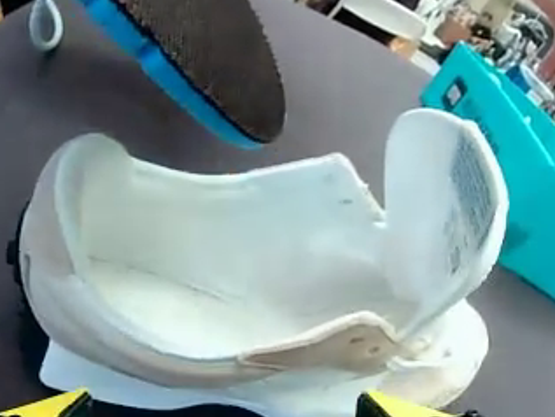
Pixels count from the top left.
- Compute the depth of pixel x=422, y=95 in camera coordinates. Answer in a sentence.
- It's 0.624 m away.
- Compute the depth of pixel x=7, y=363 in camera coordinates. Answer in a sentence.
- It's 0.142 m away.
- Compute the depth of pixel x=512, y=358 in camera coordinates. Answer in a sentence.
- It's 0.305 m away.
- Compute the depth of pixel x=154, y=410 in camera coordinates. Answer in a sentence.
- It's 0.163 m away.
